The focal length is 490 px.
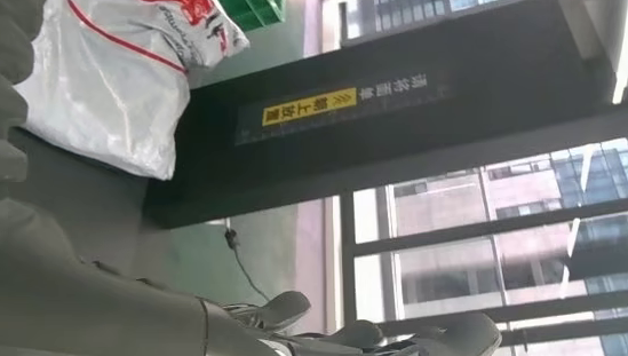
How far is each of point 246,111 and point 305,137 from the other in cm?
8.4

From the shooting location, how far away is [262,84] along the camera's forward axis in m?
0.53

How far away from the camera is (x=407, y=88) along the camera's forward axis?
45.2 centimetres

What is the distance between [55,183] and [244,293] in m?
0.32

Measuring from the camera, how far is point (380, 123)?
17.48 inches

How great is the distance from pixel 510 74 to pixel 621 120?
0.10 metres

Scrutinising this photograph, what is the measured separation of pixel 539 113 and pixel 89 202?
384 millimetres

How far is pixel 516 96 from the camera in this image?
1.322 feet

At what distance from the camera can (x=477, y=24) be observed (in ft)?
1.50

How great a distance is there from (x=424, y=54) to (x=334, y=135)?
11.7 centimetres

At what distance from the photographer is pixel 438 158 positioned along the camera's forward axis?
0.41 meters

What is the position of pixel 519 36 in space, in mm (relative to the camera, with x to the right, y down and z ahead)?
(185, -127, 432)

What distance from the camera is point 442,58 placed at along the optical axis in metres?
0.45

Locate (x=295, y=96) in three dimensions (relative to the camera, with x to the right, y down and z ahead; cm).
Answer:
(-1.7, -8.1, 50.3)

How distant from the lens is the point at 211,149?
0.51 m

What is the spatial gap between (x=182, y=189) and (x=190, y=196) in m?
0.01

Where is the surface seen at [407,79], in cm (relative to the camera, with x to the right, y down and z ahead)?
(8.8, -9.1, 45.8)

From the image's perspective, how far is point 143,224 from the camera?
49.3cm
